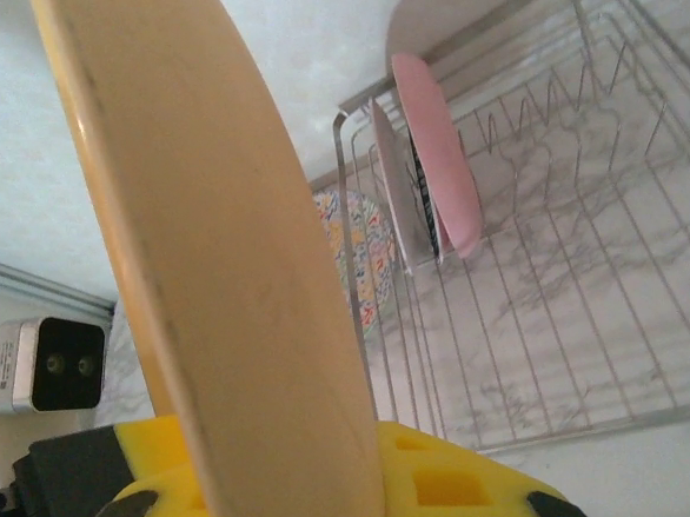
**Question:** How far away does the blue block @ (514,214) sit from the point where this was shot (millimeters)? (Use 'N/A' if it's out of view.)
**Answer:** N/A

